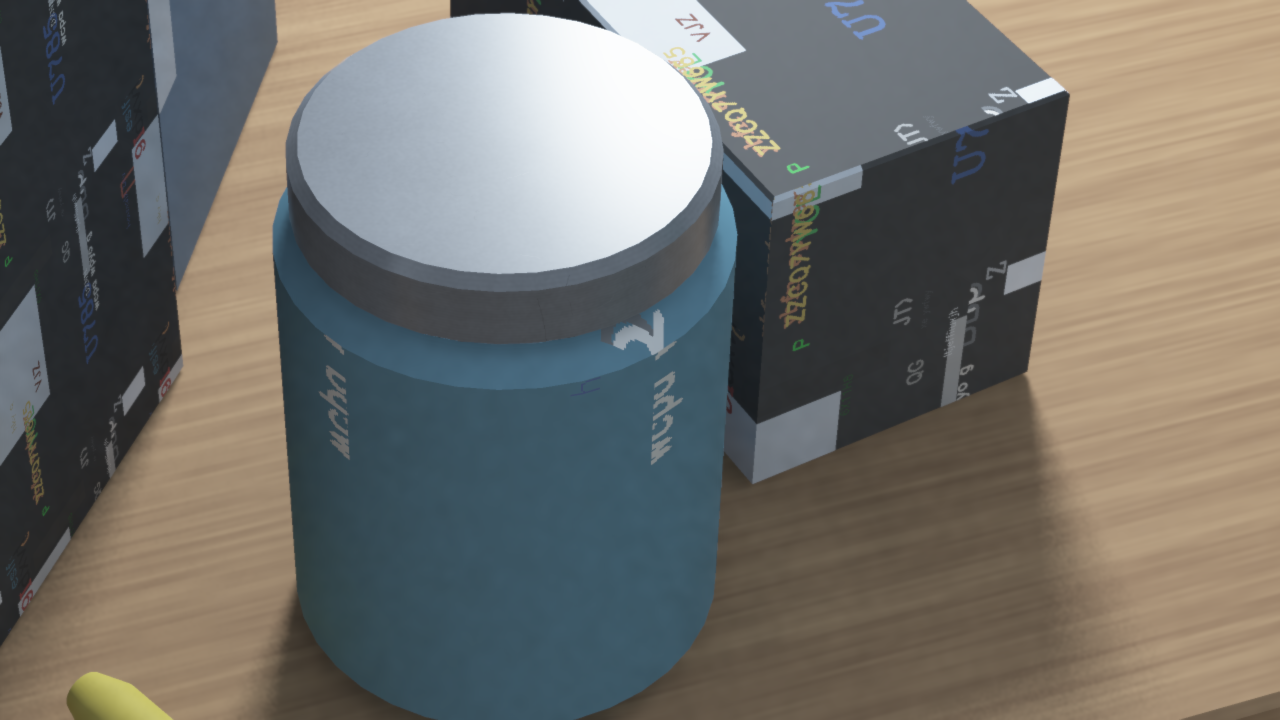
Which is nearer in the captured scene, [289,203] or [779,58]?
[289,203]

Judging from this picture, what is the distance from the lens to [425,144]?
500mm

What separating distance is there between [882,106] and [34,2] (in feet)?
0.516

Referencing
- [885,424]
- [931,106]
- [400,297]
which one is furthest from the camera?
[885,424]

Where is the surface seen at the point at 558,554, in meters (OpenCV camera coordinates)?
(-0.014, 0.033, 0.515)

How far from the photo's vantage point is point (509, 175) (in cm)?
49.5

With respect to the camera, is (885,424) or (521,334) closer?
(521,334)

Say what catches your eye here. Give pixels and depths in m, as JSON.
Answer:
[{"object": "box", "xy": [860, 202], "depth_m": 0.562}]

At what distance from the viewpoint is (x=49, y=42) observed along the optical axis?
52.0 centimetres

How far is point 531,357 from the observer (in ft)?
1.601

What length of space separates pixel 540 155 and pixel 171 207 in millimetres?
145

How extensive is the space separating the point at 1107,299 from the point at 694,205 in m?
0.174

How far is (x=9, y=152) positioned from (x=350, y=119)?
0.059 m

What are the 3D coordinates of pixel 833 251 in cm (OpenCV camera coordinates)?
(3.6, -2.0, 56.6)

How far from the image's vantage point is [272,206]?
0.656m

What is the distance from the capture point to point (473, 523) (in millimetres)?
509

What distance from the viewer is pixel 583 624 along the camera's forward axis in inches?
20.83

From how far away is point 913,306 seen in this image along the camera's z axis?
589mm
